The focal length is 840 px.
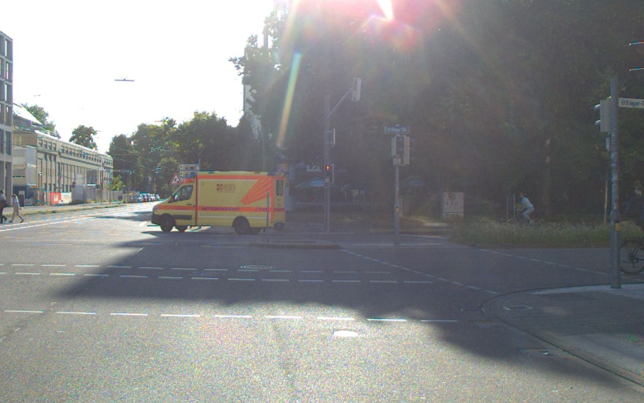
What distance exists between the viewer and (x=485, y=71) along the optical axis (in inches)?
1670

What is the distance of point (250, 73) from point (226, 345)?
146ft

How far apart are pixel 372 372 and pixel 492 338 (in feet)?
8.86

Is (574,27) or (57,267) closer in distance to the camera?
(57,267)

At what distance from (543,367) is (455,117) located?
3585 cm

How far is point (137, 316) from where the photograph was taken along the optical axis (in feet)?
36.0

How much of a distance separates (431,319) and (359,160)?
36.0 metres

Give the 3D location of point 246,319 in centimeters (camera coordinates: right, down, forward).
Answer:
(-99, 148, 1102)

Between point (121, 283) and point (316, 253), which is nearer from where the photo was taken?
point (121, 283)

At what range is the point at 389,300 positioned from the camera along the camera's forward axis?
532 inches

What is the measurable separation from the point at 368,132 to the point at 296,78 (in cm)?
736

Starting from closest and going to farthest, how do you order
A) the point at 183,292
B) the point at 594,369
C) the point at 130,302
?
the point at 594,369
the point at 130,302
the point at 183,292

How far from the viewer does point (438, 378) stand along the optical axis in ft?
25.2

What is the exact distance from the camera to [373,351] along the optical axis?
356 inches

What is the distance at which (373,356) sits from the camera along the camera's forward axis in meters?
8.71

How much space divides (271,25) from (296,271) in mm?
35401

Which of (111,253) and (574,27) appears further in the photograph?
(574,27)

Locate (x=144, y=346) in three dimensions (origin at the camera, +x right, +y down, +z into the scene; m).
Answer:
(-1.88, 1.46, 8.80)

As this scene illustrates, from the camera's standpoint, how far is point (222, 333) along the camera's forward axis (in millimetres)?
9769

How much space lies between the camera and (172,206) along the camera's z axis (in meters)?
38.6

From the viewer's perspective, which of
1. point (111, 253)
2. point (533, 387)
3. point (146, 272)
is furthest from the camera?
point (111, 253)

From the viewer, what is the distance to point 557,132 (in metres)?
43.6

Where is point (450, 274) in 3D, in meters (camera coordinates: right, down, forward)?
(2.68, 1.45, 17.87)
